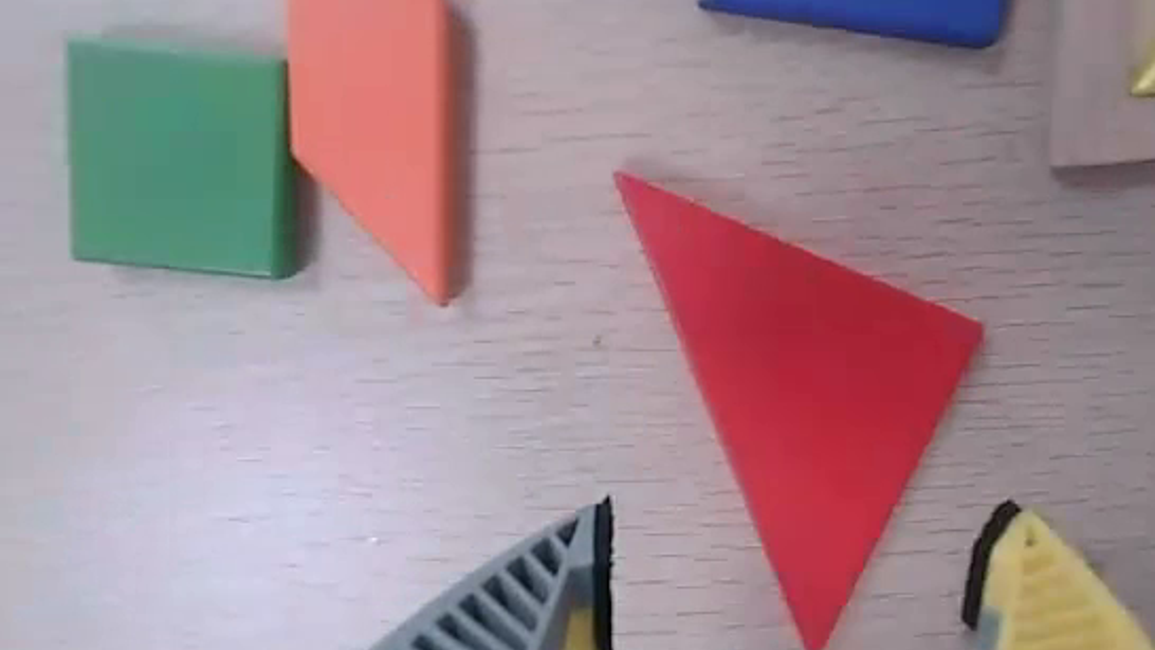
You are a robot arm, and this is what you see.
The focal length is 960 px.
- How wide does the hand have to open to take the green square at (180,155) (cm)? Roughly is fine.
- ~4 centimetres.
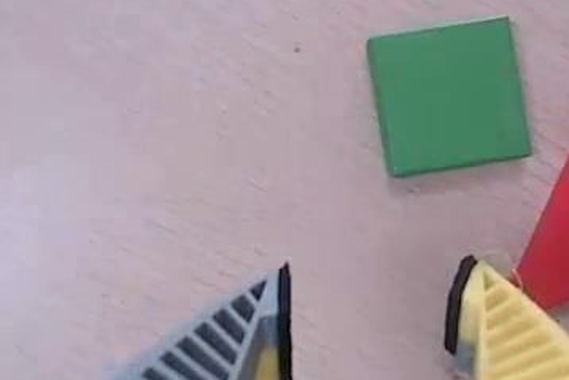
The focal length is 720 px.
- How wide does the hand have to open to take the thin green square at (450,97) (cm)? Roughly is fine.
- ~4 centimetres.
